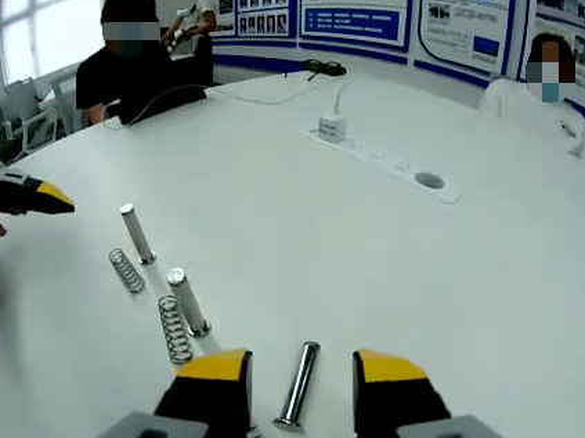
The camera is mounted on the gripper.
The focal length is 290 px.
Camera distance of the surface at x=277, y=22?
Roughly 256.1 cm.

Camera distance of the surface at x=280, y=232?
Roughly 26.8 cm.

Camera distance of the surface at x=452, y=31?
Roughly 141.4 cm.

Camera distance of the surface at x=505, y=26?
Roughly 111.8 cm.

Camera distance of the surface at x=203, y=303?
Roughly 20.5 cm.

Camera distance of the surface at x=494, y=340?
Roughly 16.7 cm.

